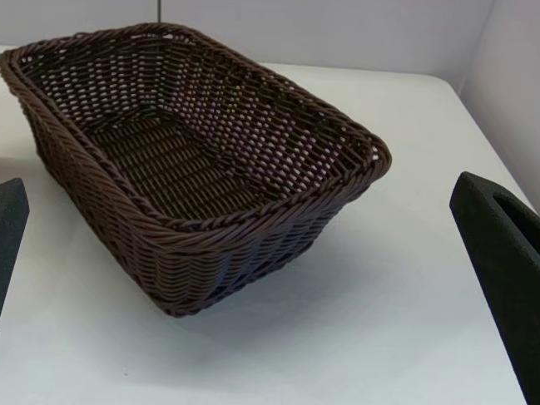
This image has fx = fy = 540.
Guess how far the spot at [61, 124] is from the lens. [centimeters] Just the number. 35.4
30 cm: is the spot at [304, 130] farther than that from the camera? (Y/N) Y
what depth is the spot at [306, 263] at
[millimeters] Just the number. 412
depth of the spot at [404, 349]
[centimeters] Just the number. 35.7
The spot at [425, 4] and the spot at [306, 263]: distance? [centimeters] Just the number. 42.3
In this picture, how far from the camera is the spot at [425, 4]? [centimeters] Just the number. 68.3
